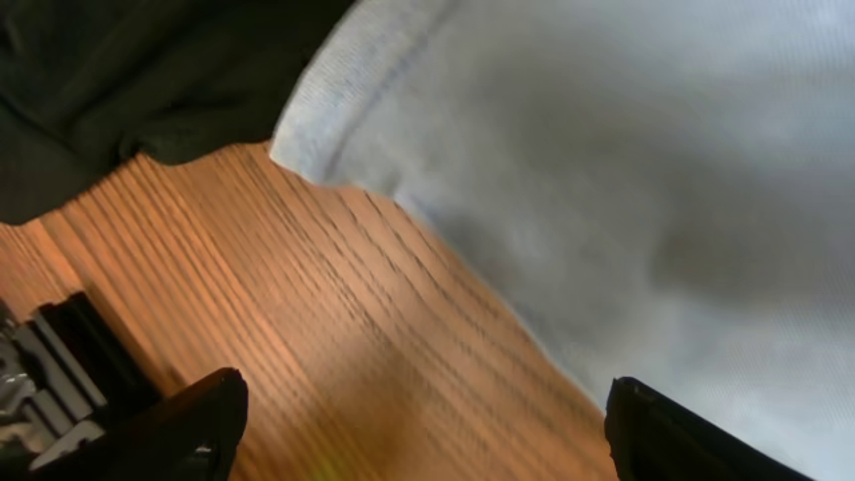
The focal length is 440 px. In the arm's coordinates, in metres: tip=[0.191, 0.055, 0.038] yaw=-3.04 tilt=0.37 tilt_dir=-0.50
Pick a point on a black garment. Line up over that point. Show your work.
Black garment: pixel (158, 78)
Spot straight below the gripper: (475, 306)
Offset right in the picture ≈ -0.096 m
Offset up in the picture ≈ 0.072 m
Picture right, in the arm's axes = (cos(yaw), sin(yaw)) = (cos(-3.04), sin(-3.04)) = (-0.995, -0.101)
Picture up, in the arm's axes = (-sin(yaw), cos(yaw)) = (0.101, -0.995)
Move = offset right × picture right + offset up × picture up = -0.096 × (-0.995, -0.101) + 0.072 × (0.101, -0.995) = (0.103, -0.062) m
Target = tip + move = (0.191, 0.055) + (0.103, -0.062) = (0.294, -0.007) m
Distance to move = √(0.103² + (-0.062)²) = 0.120 m
Lined up to begin with (within 0.02 m)? 0.120 ≥ 0.02, so no
